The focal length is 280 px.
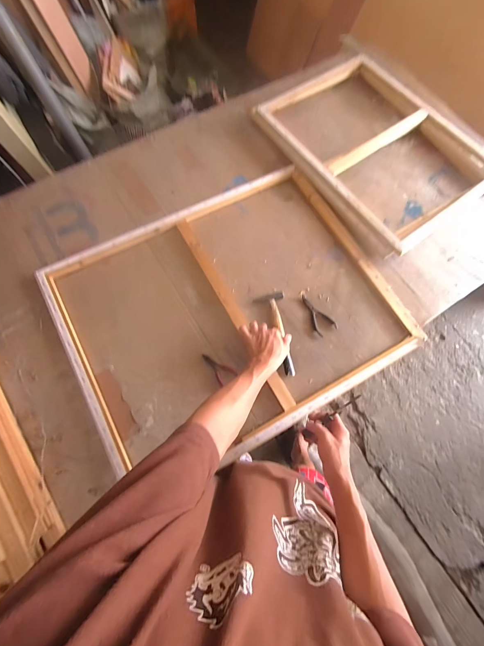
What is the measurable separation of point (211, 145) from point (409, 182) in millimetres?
622

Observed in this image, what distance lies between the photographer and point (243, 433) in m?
0.595

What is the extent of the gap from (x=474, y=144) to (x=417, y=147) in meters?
0.161

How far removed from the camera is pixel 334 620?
24.0cm

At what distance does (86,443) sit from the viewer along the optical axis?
596mm

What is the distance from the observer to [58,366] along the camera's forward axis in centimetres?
64.4

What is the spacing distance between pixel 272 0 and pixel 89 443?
8.277ft

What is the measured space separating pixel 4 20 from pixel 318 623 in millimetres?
1680

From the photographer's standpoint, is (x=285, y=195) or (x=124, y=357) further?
(x=285, y=195)

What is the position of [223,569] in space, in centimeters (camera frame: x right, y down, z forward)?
(-1.8, 23.6, 26.4)

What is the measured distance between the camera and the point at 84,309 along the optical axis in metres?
0.663

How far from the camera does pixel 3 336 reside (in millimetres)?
647

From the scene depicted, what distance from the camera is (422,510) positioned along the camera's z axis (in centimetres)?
126.0

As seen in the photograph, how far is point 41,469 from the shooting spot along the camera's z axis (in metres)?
0.559

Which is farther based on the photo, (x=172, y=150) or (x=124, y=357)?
(x=172, y=150)

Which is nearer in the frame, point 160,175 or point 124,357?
point 124,357

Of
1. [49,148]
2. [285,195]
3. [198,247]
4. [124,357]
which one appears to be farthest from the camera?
[49,148]

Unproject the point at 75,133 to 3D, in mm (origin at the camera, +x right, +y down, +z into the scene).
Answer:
(-720, -821, 1196)

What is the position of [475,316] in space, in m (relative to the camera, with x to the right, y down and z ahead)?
(1.334, -0.040, 1.561)

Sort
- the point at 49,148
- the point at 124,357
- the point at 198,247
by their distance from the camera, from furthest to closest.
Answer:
1. the point at 49,148
2. the point at 198,247
3. the point at 124,357

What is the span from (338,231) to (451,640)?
5.537ft

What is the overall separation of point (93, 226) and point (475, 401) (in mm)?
1877

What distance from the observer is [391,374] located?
1.465 metres
